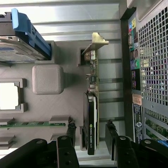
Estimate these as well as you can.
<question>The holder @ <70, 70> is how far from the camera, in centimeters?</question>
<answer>Around 27.2 cm.</answer>
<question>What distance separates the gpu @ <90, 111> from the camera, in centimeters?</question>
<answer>Its depth is about 19.8 cm.</answer>
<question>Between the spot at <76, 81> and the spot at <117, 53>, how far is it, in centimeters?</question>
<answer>9.9 cm</answer>
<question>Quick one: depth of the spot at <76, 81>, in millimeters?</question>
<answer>The camera is 273 mm from the spot at <76, 81>.</answer>
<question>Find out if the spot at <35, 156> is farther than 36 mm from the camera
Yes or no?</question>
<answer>Yes</answer>
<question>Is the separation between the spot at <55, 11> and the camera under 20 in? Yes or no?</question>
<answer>Yes</answer>
